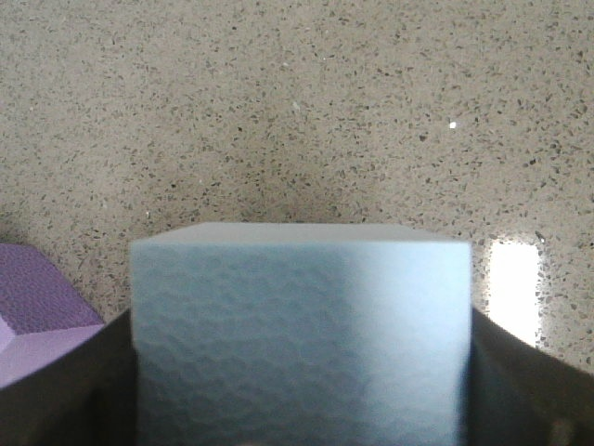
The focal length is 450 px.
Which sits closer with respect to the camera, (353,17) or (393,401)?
(393,401)

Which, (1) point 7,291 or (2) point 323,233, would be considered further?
(1) point 7,291

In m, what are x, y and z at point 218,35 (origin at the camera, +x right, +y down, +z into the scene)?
(-0.044, -0.092, 0.254)

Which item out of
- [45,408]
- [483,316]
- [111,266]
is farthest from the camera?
[111,266]

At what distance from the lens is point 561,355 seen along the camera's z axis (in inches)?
7.71

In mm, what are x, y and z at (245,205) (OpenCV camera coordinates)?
(-27, 2, 232)

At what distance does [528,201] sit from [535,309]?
48mm

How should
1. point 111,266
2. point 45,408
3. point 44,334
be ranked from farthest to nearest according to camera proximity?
point 111,266 > point 44,334 > point 45,408

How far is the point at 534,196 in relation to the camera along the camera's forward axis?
210 millimetres

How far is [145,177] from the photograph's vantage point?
0.804 feet

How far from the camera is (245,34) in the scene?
25.1 cm

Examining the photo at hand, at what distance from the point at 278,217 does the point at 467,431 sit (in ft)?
0.505

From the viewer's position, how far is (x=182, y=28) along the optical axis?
0.259m

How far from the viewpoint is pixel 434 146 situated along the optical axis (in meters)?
0.222

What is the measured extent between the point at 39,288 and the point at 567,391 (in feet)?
0.715

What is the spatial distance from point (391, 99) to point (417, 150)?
2.9cm

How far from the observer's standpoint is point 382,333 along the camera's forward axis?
0.080 metres

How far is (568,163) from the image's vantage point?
8.27 inches

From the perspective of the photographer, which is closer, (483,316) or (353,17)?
(483,316)

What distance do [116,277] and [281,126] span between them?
116 mm

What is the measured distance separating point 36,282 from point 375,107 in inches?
7.28

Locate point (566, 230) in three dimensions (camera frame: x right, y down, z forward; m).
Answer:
(0.120, 0.013, 0.205)

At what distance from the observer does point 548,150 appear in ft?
0.698
